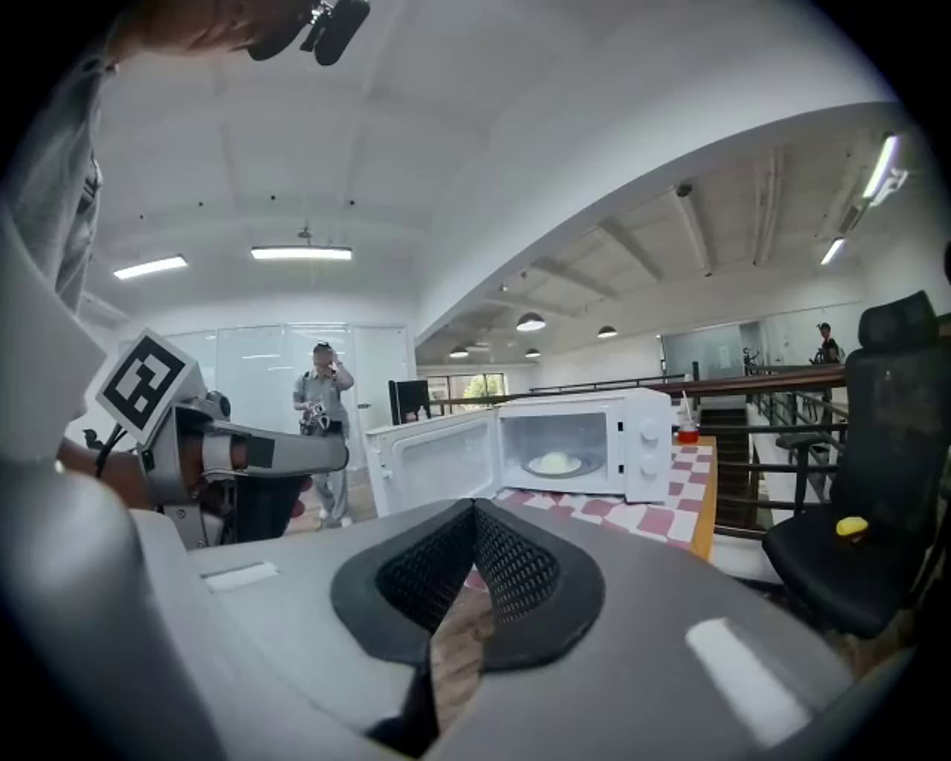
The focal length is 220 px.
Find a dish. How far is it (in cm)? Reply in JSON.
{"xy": [553, 465], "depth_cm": 60.4}
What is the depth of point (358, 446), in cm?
342.7
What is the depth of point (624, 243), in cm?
309.9
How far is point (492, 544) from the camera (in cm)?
8.6
